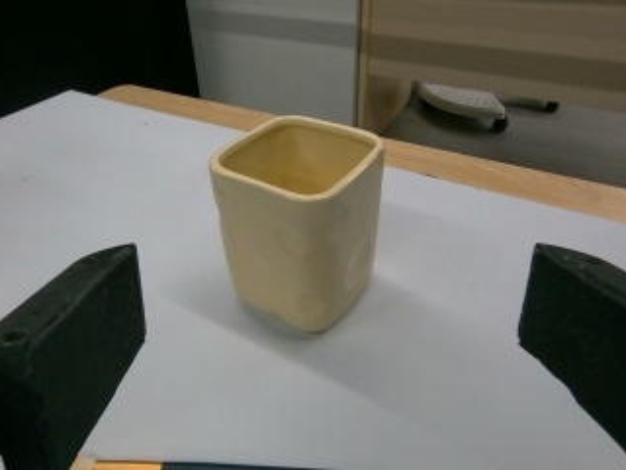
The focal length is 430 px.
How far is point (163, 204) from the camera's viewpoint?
389 millimetres

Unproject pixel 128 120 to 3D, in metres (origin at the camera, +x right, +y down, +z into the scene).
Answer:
(-0.240, -0.148, 0.538)

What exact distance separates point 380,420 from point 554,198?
295mm

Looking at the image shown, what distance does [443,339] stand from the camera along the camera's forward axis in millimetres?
268

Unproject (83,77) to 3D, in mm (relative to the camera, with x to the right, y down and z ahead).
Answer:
(-706, -484, 1262)

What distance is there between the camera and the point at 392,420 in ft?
0.747

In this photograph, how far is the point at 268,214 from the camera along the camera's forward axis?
0.216 meters

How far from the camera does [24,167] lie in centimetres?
44.9

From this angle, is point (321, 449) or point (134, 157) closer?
point (321, 449)

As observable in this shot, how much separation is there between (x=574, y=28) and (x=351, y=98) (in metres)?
0.666

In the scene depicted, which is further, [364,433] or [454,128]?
[454,128]

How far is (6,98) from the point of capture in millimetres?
1084

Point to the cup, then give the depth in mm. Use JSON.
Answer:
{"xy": [300, 222], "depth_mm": 208}

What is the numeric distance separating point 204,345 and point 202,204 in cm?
16.0

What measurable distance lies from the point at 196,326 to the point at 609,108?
1.321 metres

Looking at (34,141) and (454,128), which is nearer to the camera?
(34,141)

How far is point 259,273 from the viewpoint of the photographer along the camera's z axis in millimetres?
250

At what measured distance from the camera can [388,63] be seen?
1.419 metres
